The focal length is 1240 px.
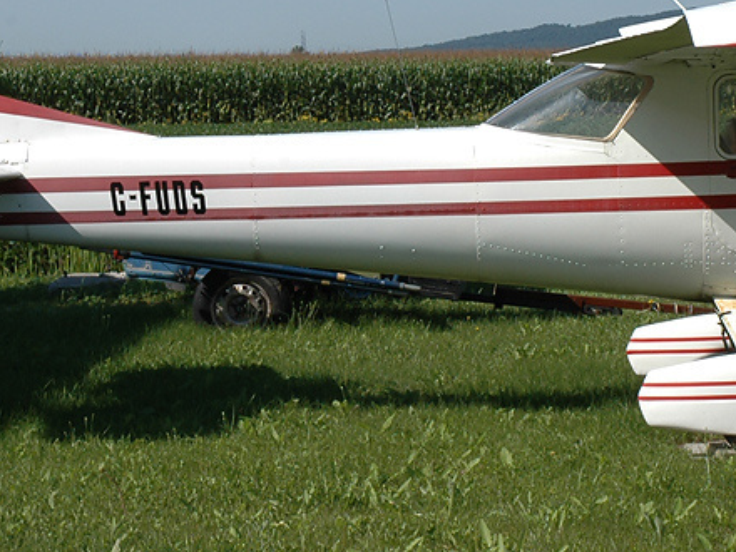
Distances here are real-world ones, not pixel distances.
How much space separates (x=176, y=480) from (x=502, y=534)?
73.4 inches

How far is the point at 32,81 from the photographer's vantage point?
35.5m

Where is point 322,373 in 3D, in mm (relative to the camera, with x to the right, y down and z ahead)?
(-314, 680, 8906)

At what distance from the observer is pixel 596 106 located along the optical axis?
7.18 meters

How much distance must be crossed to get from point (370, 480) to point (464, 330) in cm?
399

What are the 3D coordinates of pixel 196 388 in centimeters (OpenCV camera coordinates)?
(-114, 75, 859)

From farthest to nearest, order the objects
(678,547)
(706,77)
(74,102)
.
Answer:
1. (74,102)
2. (706,77)
3. (678,547)

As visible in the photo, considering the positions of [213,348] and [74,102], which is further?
[74,102]

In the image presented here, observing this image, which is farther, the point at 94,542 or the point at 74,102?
the point at 74,102

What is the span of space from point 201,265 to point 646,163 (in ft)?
15.9

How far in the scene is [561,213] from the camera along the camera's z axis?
7.20 m

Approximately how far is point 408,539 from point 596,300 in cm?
433

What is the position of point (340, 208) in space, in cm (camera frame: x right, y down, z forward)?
(-16, -40, 739)

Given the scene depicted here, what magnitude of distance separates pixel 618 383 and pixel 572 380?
31 centimetres

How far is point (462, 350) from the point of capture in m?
9.47

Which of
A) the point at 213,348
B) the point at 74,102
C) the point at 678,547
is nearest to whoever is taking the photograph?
the point at 678,547

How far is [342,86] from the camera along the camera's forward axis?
36.4 metres

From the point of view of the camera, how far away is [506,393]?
8.26 meters

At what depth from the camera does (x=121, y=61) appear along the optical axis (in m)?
46.3

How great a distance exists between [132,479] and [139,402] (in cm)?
172

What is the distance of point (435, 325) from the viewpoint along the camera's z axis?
10615 mm

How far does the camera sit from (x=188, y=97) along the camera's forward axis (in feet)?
122
